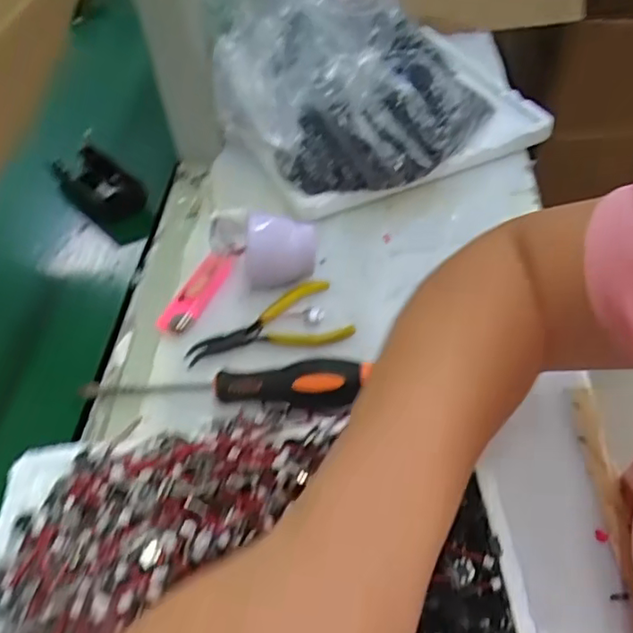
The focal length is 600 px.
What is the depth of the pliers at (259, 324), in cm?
44.3
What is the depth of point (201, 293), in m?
0.441
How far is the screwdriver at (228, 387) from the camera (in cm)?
38.9
